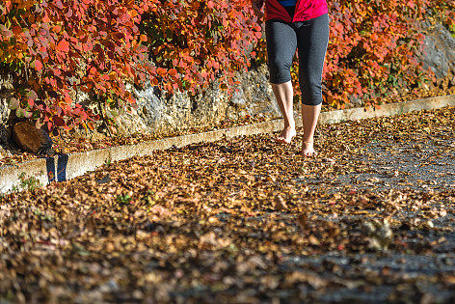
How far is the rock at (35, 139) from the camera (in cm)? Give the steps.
Edge pixels: (13, 126), (52, 152)
True size ≈ 33.0 cm
Apparent size = √((52 − 13)² + (152 − 126)²) = 47 px
Focal length ≈ 1440 px
Distance = focal length × true size / apparent size = 1440 × 33.0 / 47 = 1011.1 cm
